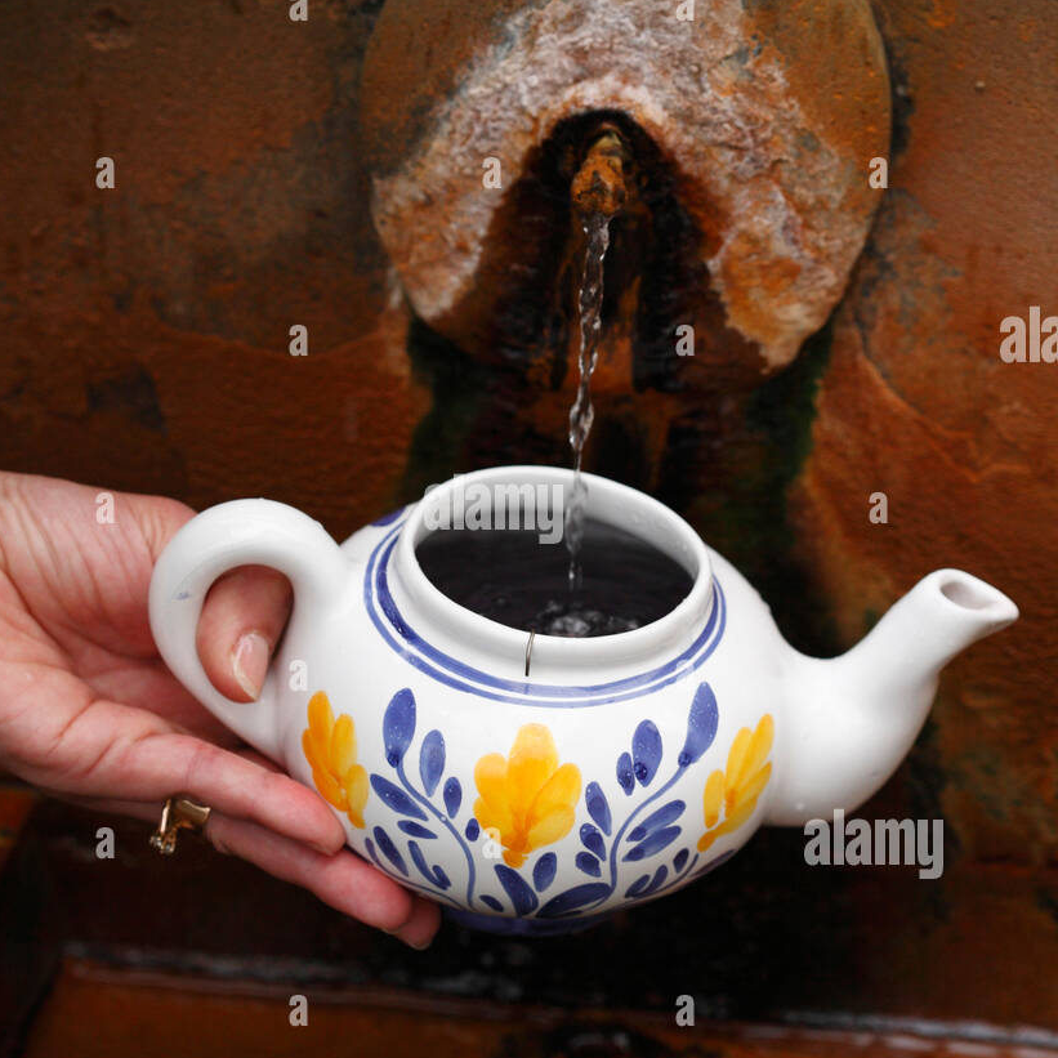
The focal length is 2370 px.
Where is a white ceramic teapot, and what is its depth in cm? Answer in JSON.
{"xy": [553, 715], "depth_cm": 51.8}
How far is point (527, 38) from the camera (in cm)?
58.3
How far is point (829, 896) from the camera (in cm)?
68.0
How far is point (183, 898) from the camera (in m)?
0.71
